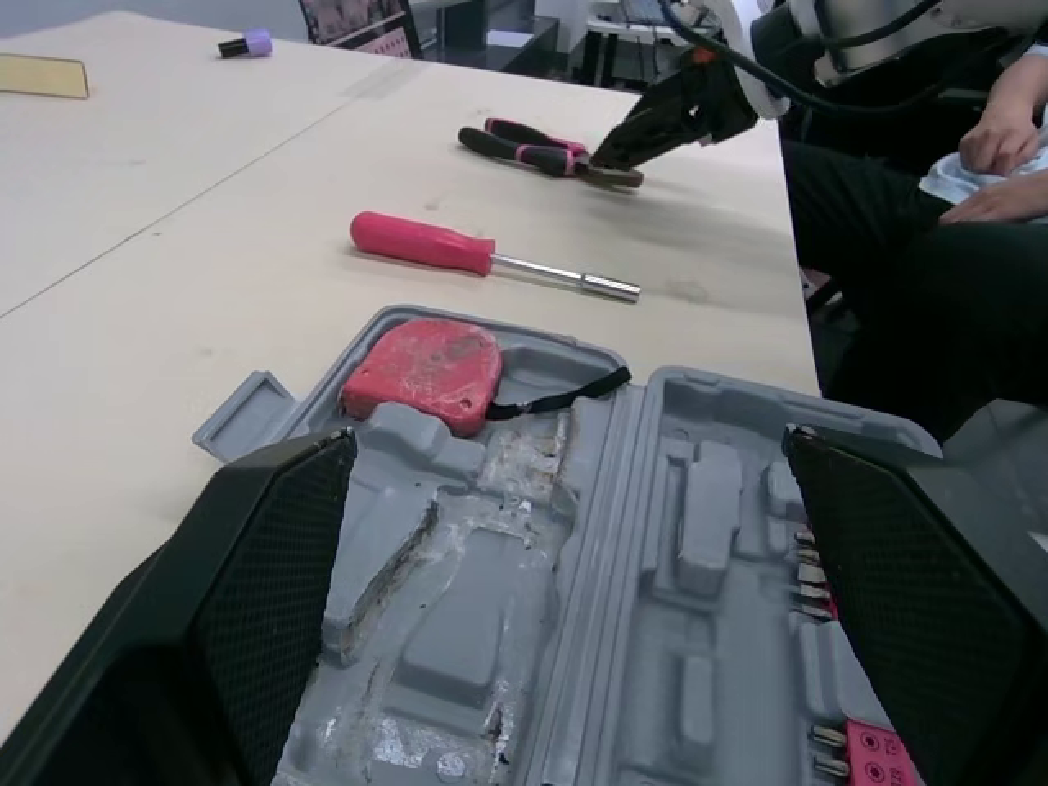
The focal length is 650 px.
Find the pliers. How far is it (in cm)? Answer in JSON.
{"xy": [508, 140], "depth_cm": 54.3}
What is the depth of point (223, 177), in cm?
44.9
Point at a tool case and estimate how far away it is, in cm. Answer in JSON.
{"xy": [562, 605], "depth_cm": 19.7}
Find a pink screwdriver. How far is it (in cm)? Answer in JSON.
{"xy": [383, 236], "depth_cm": 37.6}
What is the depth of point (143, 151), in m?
0.47
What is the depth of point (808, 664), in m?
0.19
